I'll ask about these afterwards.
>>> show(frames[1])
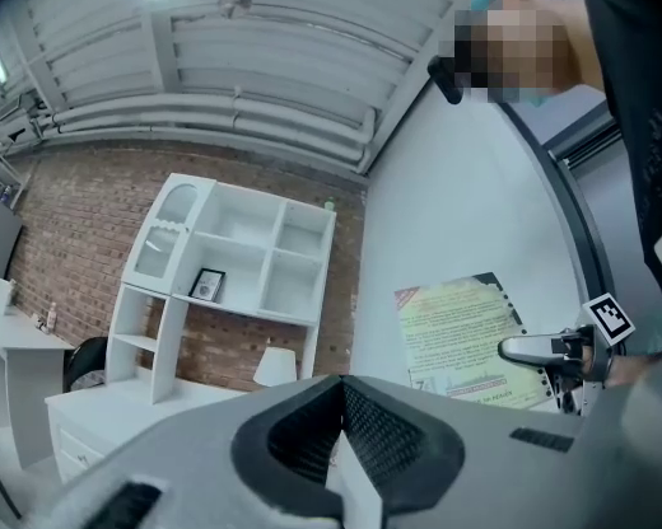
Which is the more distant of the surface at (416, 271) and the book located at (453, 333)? surface at (416, 271)
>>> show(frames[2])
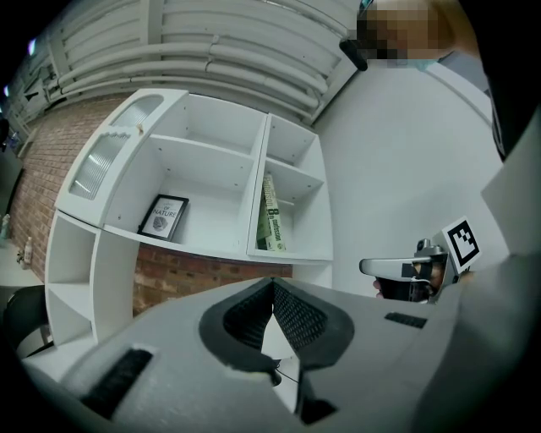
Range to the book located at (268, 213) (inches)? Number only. 14.9
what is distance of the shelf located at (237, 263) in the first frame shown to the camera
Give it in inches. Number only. 42.3
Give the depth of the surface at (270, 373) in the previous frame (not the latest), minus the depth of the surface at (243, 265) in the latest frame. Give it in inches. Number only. 7.9
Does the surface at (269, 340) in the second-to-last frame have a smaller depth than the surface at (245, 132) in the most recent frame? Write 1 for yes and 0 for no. 0
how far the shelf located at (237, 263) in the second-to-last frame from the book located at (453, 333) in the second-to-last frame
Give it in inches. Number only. 44.1
